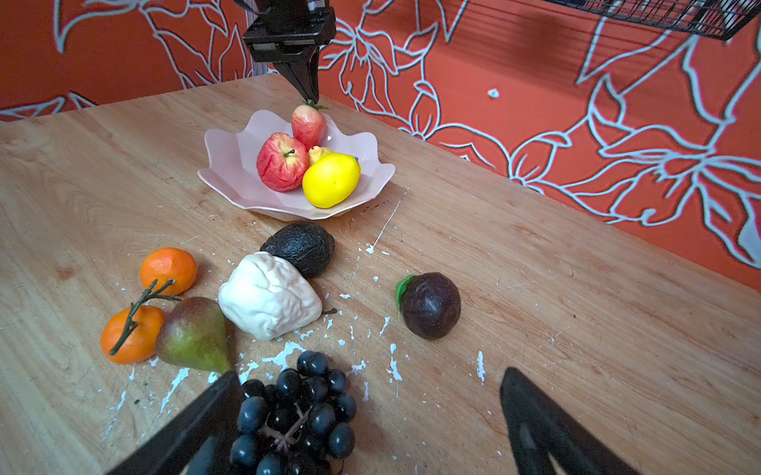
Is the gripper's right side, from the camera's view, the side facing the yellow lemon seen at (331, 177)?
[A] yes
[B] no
[B] no
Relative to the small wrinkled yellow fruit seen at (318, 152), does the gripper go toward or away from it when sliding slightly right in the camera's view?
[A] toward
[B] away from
[B] away from
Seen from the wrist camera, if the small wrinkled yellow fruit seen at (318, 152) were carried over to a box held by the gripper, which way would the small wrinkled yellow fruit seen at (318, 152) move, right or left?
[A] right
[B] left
[A] right
